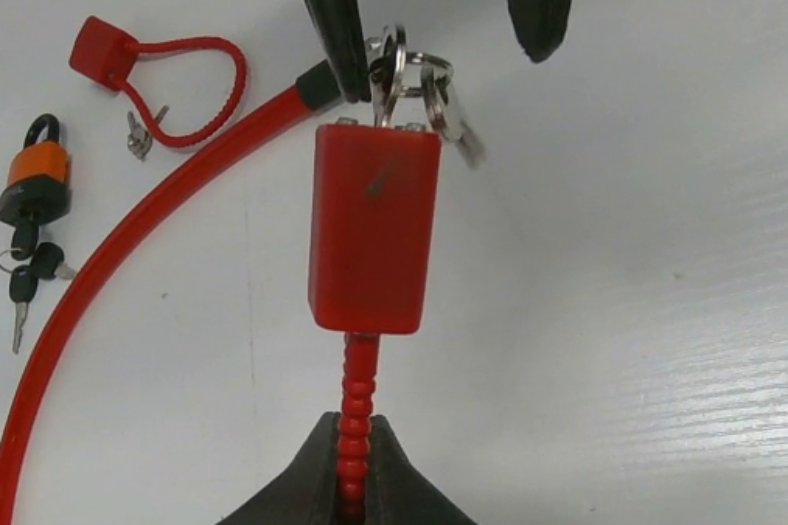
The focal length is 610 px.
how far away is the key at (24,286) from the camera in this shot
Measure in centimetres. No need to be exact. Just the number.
36
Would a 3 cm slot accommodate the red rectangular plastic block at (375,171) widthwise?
Yes
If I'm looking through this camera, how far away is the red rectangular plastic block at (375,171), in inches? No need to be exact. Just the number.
3
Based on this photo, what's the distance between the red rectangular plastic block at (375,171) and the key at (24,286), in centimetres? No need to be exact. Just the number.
35
